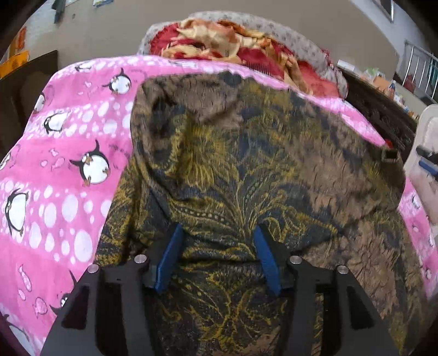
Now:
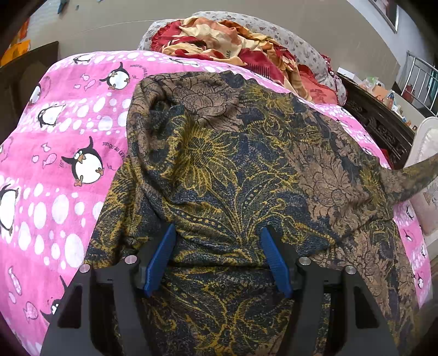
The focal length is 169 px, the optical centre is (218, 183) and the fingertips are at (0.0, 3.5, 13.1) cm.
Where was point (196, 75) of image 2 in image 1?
[195, 76]
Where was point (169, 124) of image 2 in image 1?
[171, 124]
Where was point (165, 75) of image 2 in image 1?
[166, 77]
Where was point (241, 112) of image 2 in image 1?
[241, 109]
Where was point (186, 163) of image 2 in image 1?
[189, 160]
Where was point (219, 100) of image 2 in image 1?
[219, 99]
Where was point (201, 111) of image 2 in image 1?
[202, 110]
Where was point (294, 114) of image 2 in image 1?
[293, 108]
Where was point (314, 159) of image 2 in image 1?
[314, 151]
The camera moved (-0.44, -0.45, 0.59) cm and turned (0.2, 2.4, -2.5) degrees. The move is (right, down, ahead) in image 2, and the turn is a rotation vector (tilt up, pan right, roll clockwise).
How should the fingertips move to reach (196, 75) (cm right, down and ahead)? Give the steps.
Same point in image 1: (195, 76)
Lens distortion: too large to triangulate
Estimated depth ≈ 19.0 cm
Right of the camera ≈ -3.0 cm
Down from the camera ≈ -14.3 cm
From the fingertips = (right, down, depth) − fingertips = (-3.0, -14.3, 19.0) − (0.0, 3.5, 13.1) = (-3.0, -17.8, 5.9) cm
Between the fingers? no
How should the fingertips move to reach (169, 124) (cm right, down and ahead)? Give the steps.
Same point in image 1: (171, 124)
Lens distortion: small
With the camera's turn undone = (171, 124) rotated by (-0.2, -2.4, 2.5) degrees = (166, 122)
Disparity in x = 166 − 169 = -3 px, too small to triangulate
Estimated depth ≈ 14.4 cm
Right of the camera ≈ -4.5 cm
Down from the camera ≈ -5.4 cm
From the fingertips = (right, down, depth) − fingertips = (-4.5, -5.4, 14.4) − (0.0, 3.5, 13.1) = (-4.5, -8.9, 1.3) cm
Between the fingers? no
